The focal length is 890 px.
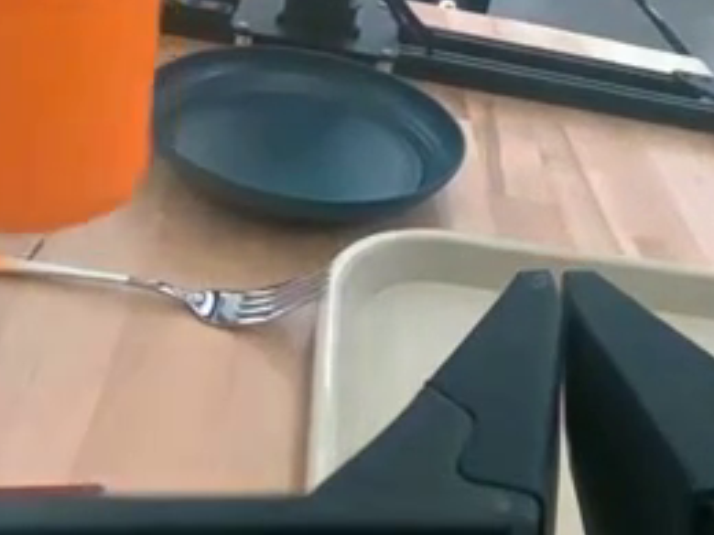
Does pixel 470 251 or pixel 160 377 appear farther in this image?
pixel 470 251

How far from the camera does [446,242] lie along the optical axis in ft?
1.562

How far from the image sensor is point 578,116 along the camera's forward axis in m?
0.701

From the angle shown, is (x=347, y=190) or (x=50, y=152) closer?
(x=50, y=152)

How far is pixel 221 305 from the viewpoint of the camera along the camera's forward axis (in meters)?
0.436

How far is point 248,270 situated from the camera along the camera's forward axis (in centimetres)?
46.8

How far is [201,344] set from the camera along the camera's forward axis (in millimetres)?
417

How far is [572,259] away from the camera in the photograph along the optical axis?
48.8 cm

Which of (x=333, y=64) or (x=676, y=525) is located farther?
(x=333, y=64)

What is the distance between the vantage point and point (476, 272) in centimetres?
48.1

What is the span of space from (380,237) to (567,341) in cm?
36.9

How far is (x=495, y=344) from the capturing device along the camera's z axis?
3.26 inches

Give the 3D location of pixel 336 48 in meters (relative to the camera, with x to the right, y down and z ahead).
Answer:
(-0.014, -0.167, 0.669)

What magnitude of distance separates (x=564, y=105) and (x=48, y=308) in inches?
17.79

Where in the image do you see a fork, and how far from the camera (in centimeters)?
(75,272), 43.9 centimeters

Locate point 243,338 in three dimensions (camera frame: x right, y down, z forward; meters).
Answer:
(-0.050, 0.031, 0.425)

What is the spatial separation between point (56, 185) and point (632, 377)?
24.6cm

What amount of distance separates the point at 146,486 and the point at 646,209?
388 mm
